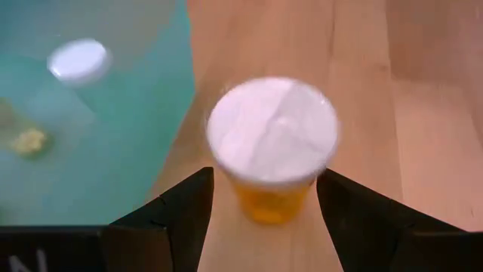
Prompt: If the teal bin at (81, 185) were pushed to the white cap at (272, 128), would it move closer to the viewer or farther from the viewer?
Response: closer

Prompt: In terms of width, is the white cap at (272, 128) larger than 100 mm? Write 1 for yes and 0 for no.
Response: 0

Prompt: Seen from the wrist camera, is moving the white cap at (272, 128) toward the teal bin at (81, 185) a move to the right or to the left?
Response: left

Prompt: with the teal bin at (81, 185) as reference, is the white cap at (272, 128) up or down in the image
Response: up

